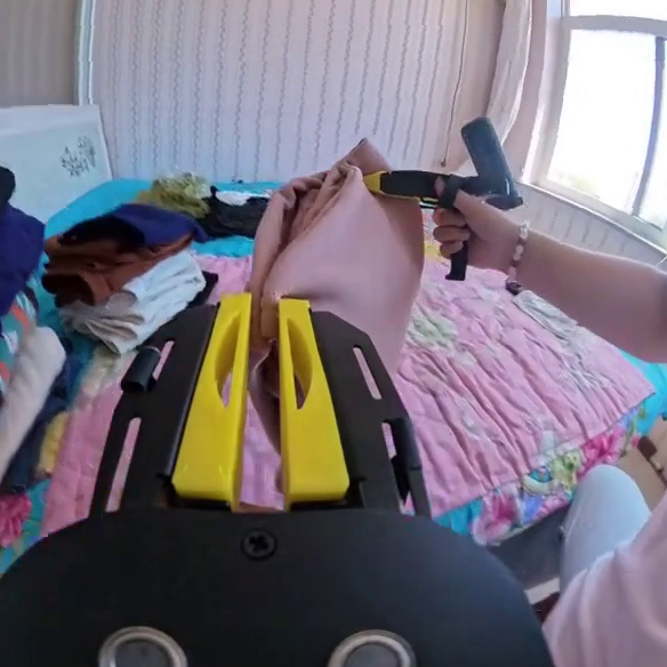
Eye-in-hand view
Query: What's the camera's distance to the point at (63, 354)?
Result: approximately 1.5ft
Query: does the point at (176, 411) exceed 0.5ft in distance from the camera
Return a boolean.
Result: false
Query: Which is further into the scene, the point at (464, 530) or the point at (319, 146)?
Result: the point at (319, 146)
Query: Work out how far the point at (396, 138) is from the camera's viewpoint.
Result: approximately 6.6ft
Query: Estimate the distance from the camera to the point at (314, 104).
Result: approximately 5.6ft
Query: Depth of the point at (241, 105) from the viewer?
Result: approximately 5.2ft
